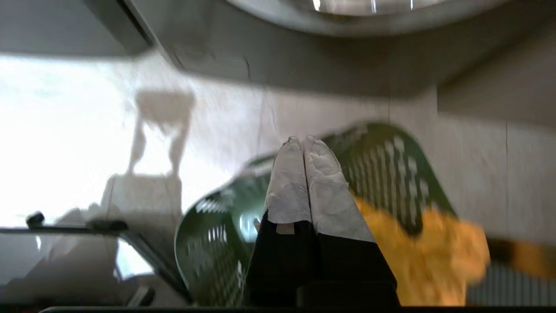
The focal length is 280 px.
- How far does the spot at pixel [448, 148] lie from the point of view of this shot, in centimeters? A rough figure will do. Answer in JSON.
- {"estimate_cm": 76}
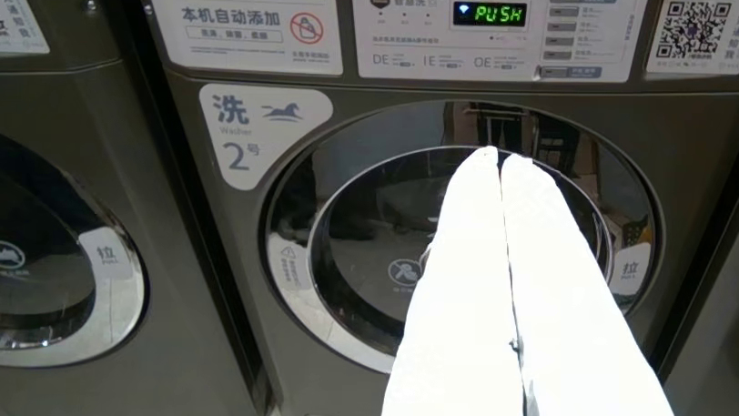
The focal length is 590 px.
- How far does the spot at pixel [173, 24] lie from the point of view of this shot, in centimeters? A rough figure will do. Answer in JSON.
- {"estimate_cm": 64}
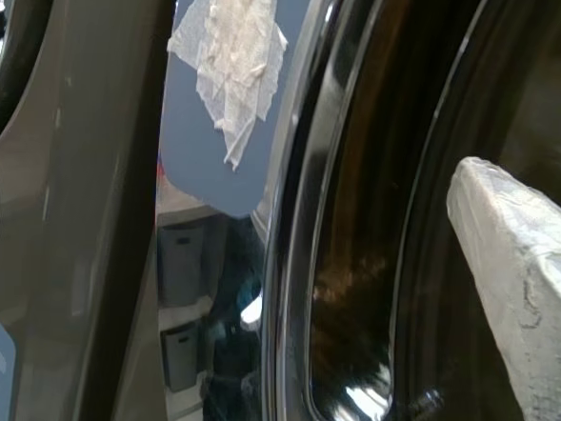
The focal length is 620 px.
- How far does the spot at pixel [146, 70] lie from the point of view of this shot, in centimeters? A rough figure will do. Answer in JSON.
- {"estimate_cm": 33}
